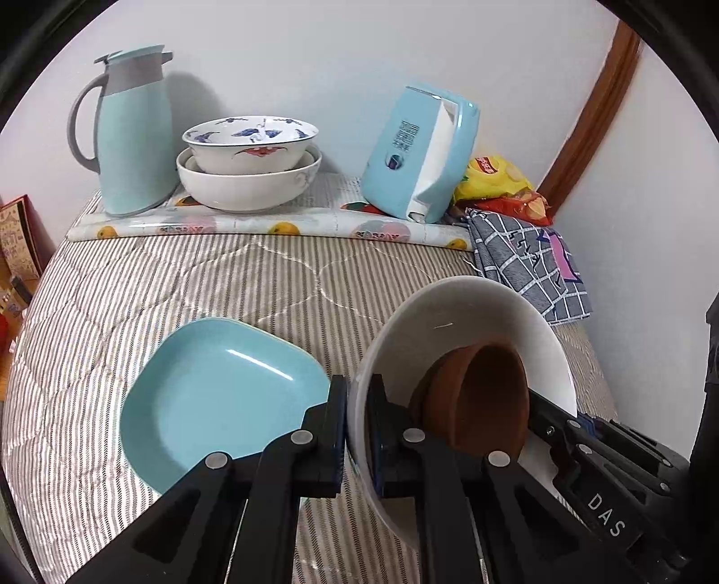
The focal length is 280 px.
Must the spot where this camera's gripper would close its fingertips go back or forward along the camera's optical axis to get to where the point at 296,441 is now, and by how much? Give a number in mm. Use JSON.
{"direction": "back", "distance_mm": 55}

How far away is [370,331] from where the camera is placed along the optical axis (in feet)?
0.903

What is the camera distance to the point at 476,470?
0.215 ft

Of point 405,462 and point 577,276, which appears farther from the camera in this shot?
point 577,276

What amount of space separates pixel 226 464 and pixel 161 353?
153 millimetres

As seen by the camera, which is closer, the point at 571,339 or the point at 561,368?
the point at 561,368

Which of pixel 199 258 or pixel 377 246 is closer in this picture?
pixel 199 258

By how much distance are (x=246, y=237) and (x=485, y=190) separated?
403mm

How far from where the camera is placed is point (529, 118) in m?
0.393

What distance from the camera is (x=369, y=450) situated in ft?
0.263

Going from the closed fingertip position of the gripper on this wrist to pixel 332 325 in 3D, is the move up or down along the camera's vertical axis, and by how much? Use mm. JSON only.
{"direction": "up", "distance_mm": 22}

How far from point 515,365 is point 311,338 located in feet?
0.593

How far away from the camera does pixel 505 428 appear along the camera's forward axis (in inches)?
4.50

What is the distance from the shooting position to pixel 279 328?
0.251 m

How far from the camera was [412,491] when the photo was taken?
2.56 inches

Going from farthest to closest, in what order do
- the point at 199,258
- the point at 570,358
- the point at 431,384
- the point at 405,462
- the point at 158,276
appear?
the point at 570,358 → the point at 199,258 → the point at 158,276 → the point at 431,384 → the point at 405,462

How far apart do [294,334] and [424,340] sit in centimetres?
15.2

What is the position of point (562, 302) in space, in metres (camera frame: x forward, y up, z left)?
(0.389, 0.018, -0.367)

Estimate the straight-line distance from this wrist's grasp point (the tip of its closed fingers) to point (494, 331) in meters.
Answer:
0.079

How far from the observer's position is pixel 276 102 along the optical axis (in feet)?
1.084

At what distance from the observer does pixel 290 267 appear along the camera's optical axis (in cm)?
29.6

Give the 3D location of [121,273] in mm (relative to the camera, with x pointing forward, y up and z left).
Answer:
(230, 44, 268)

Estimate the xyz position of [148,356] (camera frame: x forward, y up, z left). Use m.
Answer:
(0.196, -0.040, 0.186)

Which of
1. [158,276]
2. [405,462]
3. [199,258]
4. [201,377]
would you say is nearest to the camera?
[405,462]

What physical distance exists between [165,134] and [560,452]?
490 millimetres

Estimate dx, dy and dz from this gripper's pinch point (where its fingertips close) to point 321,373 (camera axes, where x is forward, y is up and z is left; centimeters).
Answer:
(6.5, -0.9, 2.4)
